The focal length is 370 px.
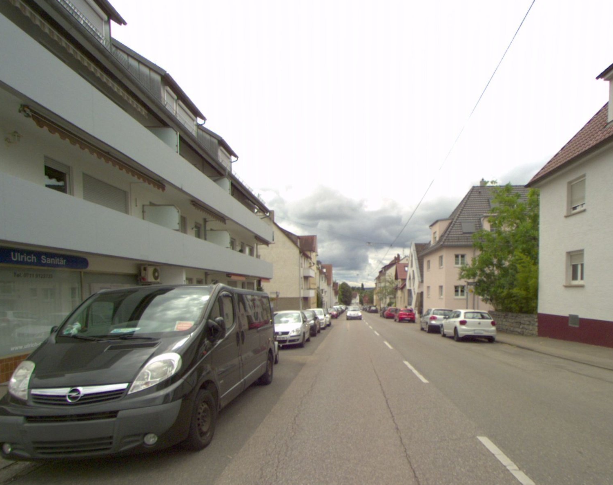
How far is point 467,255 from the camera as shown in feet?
108

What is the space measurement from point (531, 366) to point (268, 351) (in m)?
7.47

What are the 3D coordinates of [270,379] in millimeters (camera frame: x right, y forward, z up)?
(-746, 7585, -2862)

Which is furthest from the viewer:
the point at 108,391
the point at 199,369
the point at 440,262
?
the point at 440,262

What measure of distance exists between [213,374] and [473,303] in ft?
106

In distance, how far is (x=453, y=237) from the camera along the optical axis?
3358cm

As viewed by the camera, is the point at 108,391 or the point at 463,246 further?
the point at 463,246

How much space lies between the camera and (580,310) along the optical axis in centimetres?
1297

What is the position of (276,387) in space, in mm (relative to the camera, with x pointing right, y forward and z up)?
(-627, 7643, -3076)

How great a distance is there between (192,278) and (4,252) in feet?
35.4

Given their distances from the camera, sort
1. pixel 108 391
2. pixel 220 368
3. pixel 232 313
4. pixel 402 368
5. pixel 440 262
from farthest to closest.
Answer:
pixel 440 262 > pixel 402 368 > pixel 232 313 > pixel 220 368 > pixel 108 391

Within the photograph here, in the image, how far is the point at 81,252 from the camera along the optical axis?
30.1 ft

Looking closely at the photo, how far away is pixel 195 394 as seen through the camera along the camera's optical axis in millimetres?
4018

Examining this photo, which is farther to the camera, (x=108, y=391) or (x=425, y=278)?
(x=425, y=278)

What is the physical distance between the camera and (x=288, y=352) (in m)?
13.6

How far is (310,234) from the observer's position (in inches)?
2467

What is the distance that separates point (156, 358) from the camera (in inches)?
161

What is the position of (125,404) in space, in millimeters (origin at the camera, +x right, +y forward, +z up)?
(-1679, 3557, -1528)

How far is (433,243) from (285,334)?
29.7m

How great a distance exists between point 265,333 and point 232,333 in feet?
6.94

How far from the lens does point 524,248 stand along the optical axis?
18140 millimetres

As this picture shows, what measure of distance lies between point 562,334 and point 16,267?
18003mm

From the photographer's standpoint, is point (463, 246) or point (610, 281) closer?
point (610, 281)
